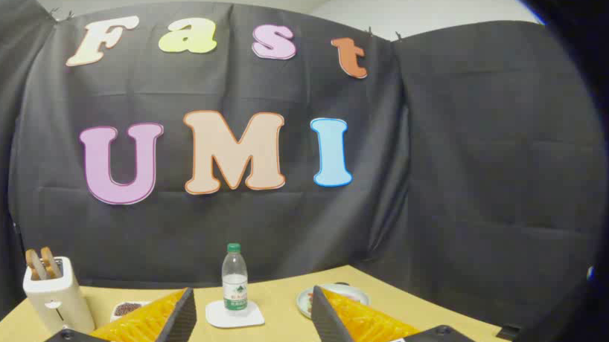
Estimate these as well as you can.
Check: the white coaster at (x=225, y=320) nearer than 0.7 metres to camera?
Yep
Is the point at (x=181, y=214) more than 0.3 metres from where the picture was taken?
Yep
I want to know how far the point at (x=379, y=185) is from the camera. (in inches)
40.2 inches
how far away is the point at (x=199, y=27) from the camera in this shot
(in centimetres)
73.7 centimetres
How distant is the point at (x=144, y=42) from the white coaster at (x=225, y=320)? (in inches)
42.9 inches
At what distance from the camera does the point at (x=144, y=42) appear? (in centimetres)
64.5 centimetres
